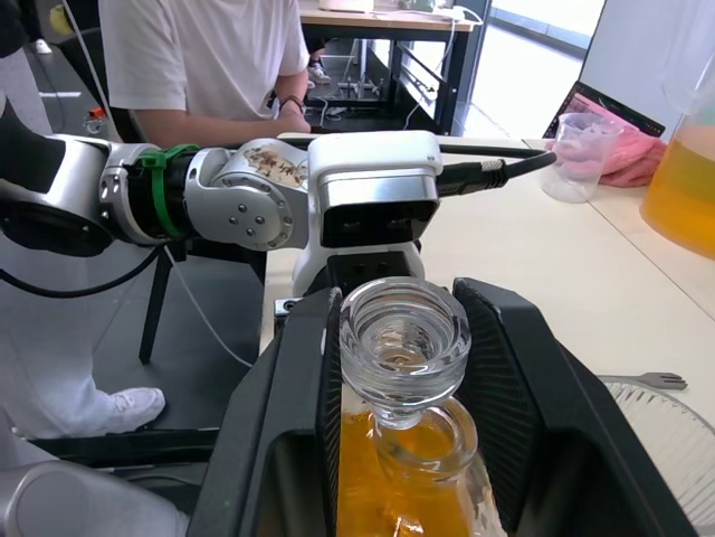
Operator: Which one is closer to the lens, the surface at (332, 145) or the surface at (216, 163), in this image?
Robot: the surface at (332, 145)
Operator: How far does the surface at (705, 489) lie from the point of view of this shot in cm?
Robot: about 18.1 cm
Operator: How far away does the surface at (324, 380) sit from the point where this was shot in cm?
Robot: about 6.4 cm
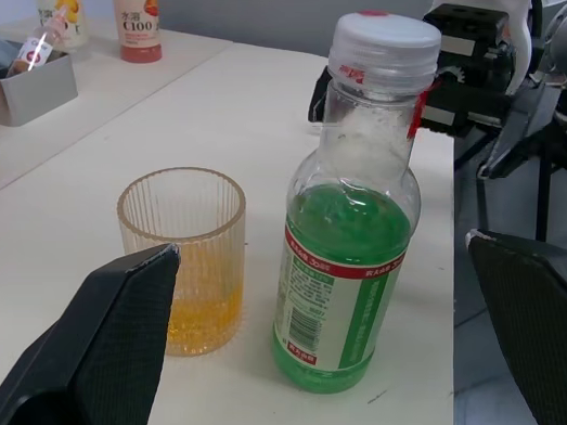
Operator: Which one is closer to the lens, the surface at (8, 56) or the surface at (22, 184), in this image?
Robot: the surface at (22, 184)
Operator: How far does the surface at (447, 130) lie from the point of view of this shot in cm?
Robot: about 23.2 cm
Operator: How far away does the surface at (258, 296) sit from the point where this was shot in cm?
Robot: about 30.4 cm
